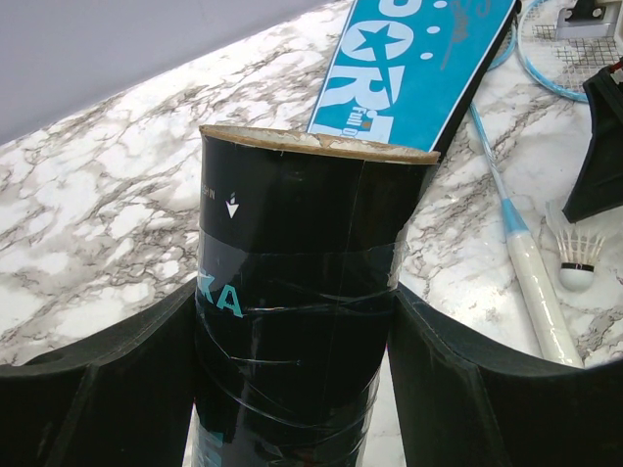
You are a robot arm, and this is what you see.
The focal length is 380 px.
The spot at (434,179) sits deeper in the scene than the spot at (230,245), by 35 cm.
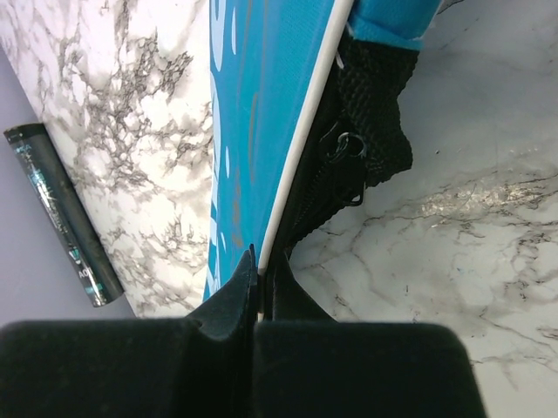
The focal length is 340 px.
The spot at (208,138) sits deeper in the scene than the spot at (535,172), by 17 cm.
